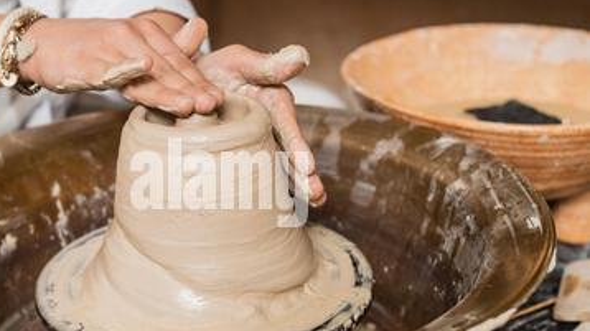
Give me the depth of pixel <198, 153>.
932 mm
Can you tell how far pixel <211, 239> is from the camera?
943 mm
depth from camera for the beaded bracelet located at <15, 48>
1011 mm
Could you estimate how far the pottery wheel located at <201, 267> is from the camera?
946 mm
